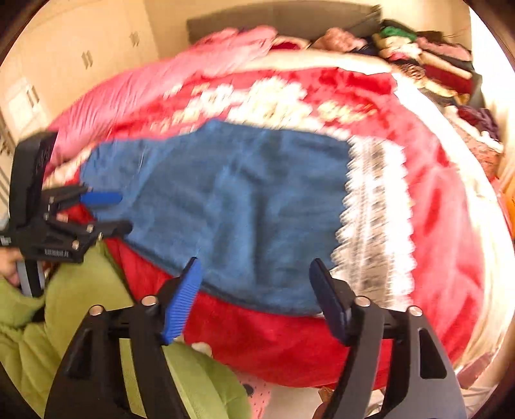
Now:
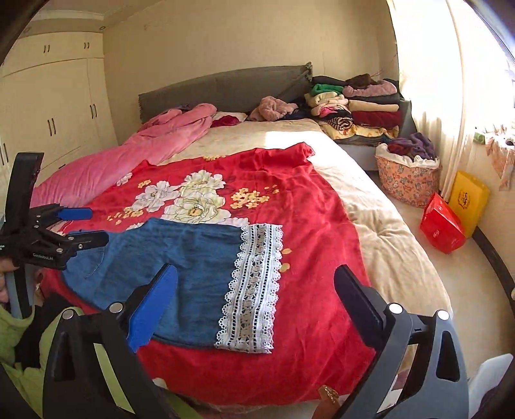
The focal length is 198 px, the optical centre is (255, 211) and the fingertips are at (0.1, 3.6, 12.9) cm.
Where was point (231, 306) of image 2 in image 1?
[348, 249]
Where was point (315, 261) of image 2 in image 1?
[439, 204]
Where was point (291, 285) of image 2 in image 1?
[419, 231]
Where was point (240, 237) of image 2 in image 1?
[347, 152]
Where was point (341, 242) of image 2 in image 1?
[454, 190]
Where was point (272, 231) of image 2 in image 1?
[391, 151]
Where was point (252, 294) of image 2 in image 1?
[380, 235]
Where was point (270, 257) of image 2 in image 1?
[396, 186]
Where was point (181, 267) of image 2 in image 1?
[260, 182]
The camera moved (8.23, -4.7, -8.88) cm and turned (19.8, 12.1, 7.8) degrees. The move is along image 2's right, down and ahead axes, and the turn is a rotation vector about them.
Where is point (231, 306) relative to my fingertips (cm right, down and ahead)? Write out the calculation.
Match in image 1: (348, 249)
Lens distortion: too large to triangulate
Estimated depth ≈ 23.1 cm
Right of the camera ≈ -3.1 cm
Down from the camera ≈ 12.0 cm
From the fingertips = (right, down, depth) - fingertips = (-3.1, 12.0, 23.1) - (0.1, 3.6, 12.9) = (-3.2, 8.4, 10.2) cm
Between the fingers? no
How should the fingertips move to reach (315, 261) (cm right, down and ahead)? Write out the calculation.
Match in image 1: (439, 204)
Lens distortion: too large to triangulate
Estimated depth ≈ 27.6 cm
Right of the camera ≈ 8.9 cm
Down from the camera ≈ 7.3 cm
From the fingertips = (right, down, depth) - fingertips = (8.9, 7.3, 27.6) - (0.1, 3.6, 12.9) = (8.8, 3.7, 14.7) cm
Between the fingers? no
